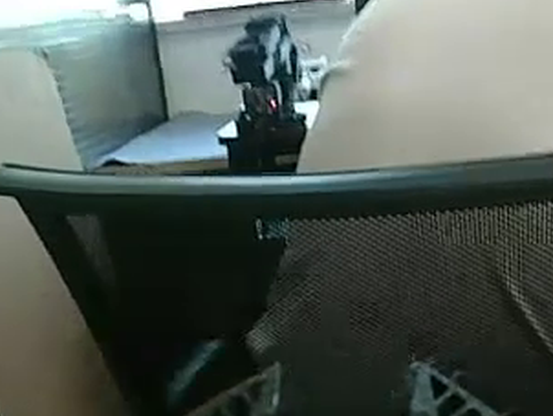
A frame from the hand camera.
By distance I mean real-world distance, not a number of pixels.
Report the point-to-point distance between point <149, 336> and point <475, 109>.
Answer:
roughly 12.6 inches
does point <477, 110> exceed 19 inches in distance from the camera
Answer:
yep
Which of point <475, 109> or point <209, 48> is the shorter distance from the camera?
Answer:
point <475, 109>
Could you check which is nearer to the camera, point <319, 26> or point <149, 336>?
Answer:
point <149, 336>
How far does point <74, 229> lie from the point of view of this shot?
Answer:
roughly 24.5 inches
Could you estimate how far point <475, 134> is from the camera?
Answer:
roughly 25.5 inches
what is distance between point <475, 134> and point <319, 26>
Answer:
roughly 66.5 inches
